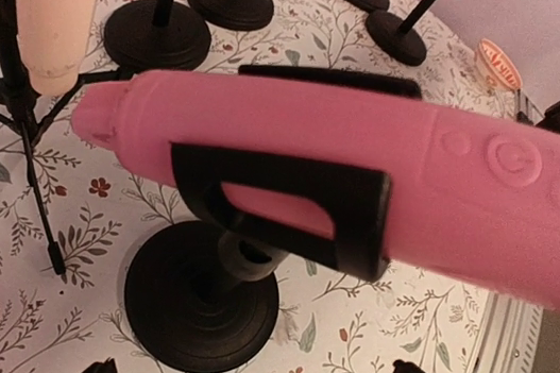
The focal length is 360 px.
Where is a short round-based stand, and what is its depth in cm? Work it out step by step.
Position in the image: (200, 298)
Endpoints: (136, 254), (257, 351)
Size in pixels = sqrt((257 - 136)^2 + (351 - 254)^2) = 155 px
Actual size: about 11.0 cm
Distance from the camera = focal length * actual size / size in pixels = 360 * 11.0 / 155 = 25.5 cm
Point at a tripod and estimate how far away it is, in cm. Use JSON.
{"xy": [26, 134], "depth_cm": 21.0}
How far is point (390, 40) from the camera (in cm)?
47.0
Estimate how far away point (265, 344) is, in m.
0.258
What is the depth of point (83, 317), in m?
0.223
